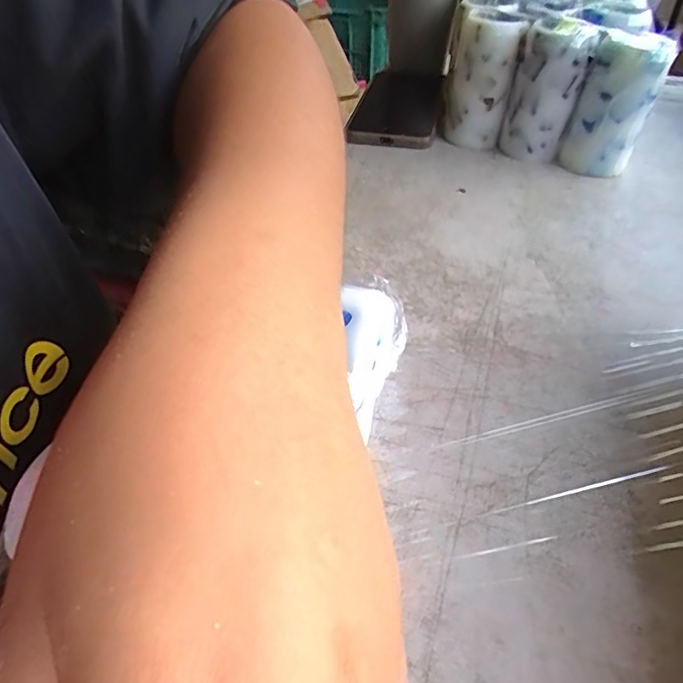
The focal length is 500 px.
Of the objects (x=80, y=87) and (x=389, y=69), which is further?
(x=389, y=69)

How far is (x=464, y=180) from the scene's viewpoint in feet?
1.288

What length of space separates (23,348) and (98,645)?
0.523 feet

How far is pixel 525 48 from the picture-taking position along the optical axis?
0.368 metres

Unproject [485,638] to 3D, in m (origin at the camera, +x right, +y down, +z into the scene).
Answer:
(0.049, 0.101, 0.170)

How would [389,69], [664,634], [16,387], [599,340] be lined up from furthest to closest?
[389,69], [599,340], [16,387], [664,634]

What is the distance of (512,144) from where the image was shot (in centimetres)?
41.1

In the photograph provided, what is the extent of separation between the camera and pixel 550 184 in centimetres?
38.5

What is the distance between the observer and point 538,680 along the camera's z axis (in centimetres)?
16.1

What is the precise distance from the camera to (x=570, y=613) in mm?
175

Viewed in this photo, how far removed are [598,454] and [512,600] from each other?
7.8cm

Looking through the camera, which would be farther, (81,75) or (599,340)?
(599,340)

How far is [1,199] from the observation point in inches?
6.98

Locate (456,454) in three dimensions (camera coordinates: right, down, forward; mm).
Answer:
(50, 49, 218)

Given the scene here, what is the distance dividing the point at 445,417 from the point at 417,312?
7.4 cm

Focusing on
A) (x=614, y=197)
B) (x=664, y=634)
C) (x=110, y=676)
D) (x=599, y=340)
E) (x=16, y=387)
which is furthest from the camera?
(x=614, y=197)

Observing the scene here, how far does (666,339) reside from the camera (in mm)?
252

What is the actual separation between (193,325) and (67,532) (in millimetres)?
41

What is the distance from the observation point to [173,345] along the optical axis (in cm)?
9.5

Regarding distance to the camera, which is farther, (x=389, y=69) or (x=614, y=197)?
(x=389, y=69)

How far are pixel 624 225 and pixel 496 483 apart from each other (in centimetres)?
23.8

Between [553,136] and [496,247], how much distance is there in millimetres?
147

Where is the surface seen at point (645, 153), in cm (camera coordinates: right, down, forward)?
(25.6, -15.8, 42.2)
